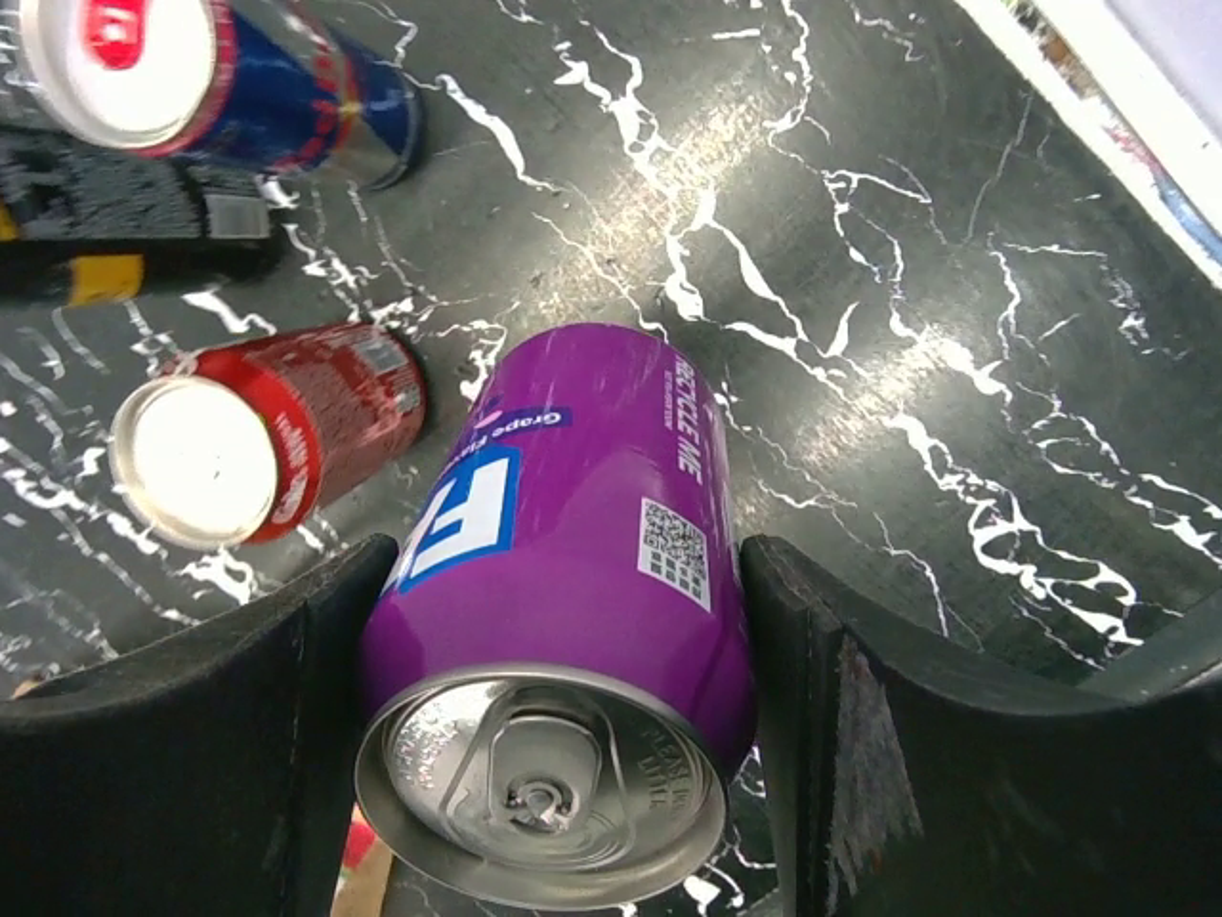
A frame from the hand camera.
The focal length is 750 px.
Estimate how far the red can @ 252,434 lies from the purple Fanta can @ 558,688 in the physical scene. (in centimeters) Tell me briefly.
The real-world distance between the purple Fanta can @ 558,688 and the red can @ 252,434 is approximately 16.4cm.
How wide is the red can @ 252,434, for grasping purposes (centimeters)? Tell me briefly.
In reality, the red can @ 252,434 is 6.1cm wide.
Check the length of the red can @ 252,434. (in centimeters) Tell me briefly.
Physically, the red can @ 252,434 is about 11.7cm in length.
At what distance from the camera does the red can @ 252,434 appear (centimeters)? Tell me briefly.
The red can @ 252,434 appears at a camera distance of 22.1cm.
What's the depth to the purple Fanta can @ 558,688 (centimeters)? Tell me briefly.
In camera coordinates, the purple Fanta can @ 558,688 has a depth of 9.6cm.
